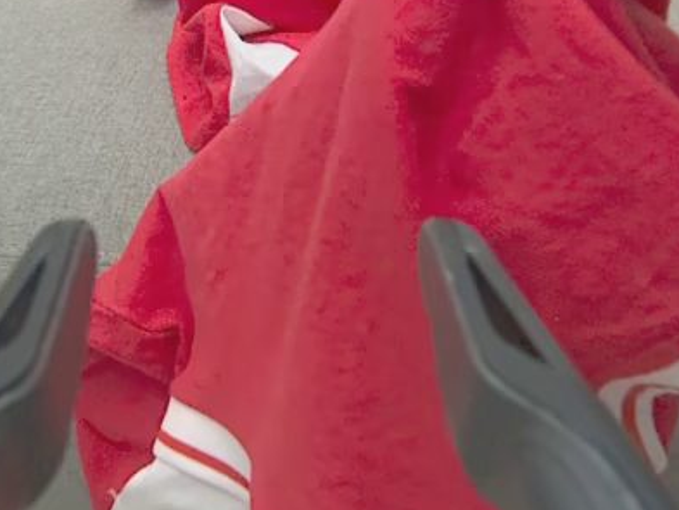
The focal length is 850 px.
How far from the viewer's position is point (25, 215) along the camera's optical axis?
32.7cm

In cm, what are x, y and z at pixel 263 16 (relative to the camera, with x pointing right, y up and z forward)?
(-3.1, 9.7, 33.6)

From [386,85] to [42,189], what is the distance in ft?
0.721

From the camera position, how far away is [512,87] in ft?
0.490

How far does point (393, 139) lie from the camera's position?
15.2 centimetres

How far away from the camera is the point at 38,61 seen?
38.5cm

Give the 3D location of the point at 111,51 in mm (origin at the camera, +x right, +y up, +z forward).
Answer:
(-106, 95, 382)

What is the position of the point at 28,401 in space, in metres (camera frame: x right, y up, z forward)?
(-0.030, -0.014, 0.081)

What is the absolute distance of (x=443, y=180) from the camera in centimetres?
15.6

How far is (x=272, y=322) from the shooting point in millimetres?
195

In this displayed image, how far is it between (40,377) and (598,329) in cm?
10.0

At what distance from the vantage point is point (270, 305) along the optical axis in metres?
0.194

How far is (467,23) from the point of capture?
0.151m

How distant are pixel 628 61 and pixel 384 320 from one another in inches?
2.47

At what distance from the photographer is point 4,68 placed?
387mm

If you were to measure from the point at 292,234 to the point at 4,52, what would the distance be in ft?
0.927
